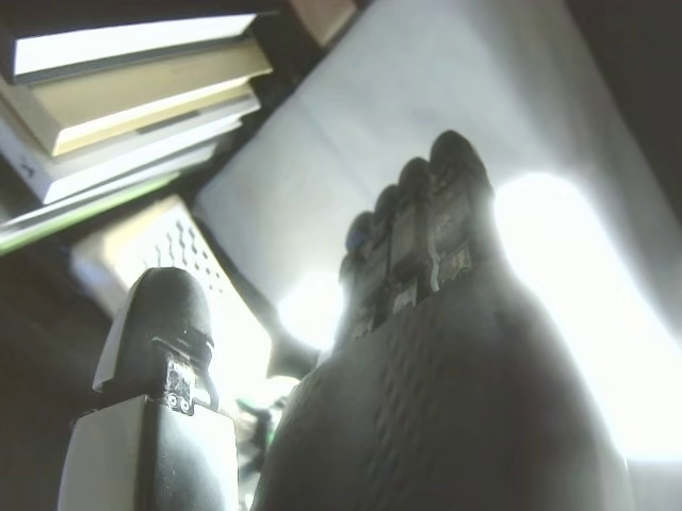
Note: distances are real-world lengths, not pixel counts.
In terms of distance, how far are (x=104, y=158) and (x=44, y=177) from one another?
0.091 feet

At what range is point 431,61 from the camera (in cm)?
28.3

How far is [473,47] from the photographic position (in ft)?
0.87

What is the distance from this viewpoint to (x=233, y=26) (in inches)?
8.42

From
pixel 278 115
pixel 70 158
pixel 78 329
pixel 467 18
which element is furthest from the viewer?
pixel 78 329

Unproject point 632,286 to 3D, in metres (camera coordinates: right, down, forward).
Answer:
(0.265, 0.015, 0.345)

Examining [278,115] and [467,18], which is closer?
[467,18]

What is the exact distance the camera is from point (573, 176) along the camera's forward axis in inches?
11.84

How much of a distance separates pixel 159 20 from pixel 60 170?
0.09 meters

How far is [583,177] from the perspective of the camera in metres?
0.30

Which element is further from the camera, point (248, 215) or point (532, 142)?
point (248, 215)

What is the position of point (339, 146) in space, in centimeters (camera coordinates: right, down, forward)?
(-2.7, -13.2, 36.9)

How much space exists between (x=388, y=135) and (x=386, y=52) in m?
0.07

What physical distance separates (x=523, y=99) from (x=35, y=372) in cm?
77.8

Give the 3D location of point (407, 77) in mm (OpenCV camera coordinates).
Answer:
(36, -166, 298)

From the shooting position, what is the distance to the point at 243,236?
529 mm

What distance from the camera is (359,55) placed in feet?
1.01

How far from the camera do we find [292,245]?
0.49 metres

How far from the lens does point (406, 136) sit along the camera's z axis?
328 millimetres

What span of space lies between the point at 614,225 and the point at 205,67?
0.36 m

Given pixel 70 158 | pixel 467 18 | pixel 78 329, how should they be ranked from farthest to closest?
pixel 78 329, pixel 467 18, pixel 70 158

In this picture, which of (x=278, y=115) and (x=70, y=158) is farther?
(x=278, y=115)

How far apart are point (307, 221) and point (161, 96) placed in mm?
268
